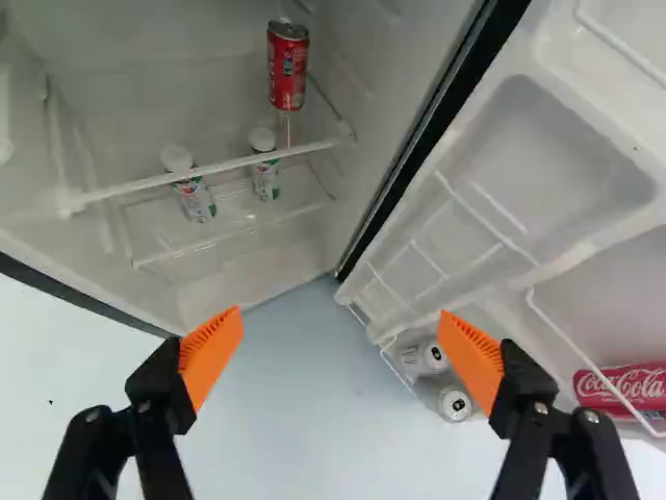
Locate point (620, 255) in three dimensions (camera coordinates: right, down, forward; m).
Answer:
(0.228, -0.004, 0.197)

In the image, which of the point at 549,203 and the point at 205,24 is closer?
the point at 549,203

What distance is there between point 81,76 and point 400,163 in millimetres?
509

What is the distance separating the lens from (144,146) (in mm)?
490

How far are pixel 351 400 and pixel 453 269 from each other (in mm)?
446

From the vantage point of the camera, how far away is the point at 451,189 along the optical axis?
256mm

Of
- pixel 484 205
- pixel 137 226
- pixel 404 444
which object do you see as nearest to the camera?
pixel 484 205

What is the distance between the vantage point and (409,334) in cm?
52.3

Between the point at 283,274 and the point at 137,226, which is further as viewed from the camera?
the point at 283,274

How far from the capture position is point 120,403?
481 millimetres

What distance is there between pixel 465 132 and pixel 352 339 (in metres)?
0.551

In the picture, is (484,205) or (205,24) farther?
(205,24)

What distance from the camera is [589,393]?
0.873ft

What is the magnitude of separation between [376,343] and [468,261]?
0.377 meters

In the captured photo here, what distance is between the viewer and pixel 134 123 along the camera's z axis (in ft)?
1.484

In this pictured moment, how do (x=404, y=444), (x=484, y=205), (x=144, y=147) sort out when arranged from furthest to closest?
(x=404, y=444), (x=144, y=147), (x=484, y=205)

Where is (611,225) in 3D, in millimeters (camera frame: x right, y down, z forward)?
(205, -27, 184)

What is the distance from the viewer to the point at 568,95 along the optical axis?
0.528ft

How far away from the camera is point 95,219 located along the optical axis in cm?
32.9

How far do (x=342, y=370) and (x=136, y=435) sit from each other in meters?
0.575

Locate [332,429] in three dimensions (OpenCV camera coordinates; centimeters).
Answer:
(-2.3, 38.2, 56.2)

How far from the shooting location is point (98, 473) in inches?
3.44

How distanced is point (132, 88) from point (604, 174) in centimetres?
63.8
